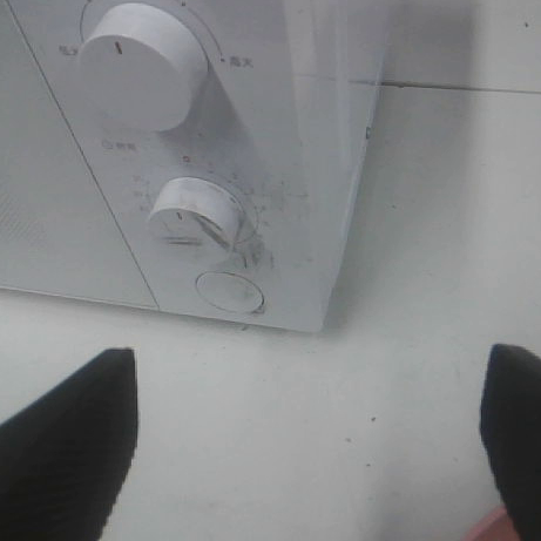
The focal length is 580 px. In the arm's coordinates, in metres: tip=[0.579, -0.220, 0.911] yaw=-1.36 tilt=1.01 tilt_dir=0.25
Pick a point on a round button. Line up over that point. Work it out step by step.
Round button: pixel (228, 291)
Where the gripper would land: below the picture
Error right in the picture ≈ -0.045 m
Error up in the picture ≈ 0.108 m
Picture right, in the arm's axes = (cos(yaw), sin(yaw)) = (cos(-1.36), sin(-1.36)) = (0.209, -0.978)
Picture up, in the arm's axes = (-sin(yaw), cos(yaw)) = (0.978, 0.209)
Move = error right × picture right + error up × picture up = -0.045 × (0.209, -0.978) + 0.108 × (0.978, 0.209) = (0.096, 0.067) m
Target = tip + move = (0.579, -0.220) + (0.096, 0.067) = (0.675, -0.153) m
Length of the move = √(0.096² + 0.067²) = 0.117 m
Lined up to begin with (within 0.02 m)? 0.117 ≥ 0.02, so no
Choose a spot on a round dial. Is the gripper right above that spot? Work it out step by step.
Round dial: pixel (141, 60)
Where the gripper would land: below the picture
Error right in the picture ≈ -0.049 m
Error up in the picture ≈ 0.100 m
Picture right, in the arm's axes = (cos(yaw), sin(yaw)) = (cos(-1.36), sin(-1.36)) = (0.209, -0.978)
Picture up, in the arm's axes = (-sin(yaw), cos(yaw)) = (0.978, 0.209)
Move = error right × picture right + error up × picture up = -0.049 × (0.209, -0.978) + 0.100 × (0.978, 0.209) = (0.088, 0.069) m
Target = tip + move = (0.579, -0.220) + (0.088, 0.069) = (0.667, -0.151) m
Length of the move = √(0.088² + 0.069²) = 0.112 m
Lined up (within 0.02 m)? 0.112 ≥ 0.02, so no
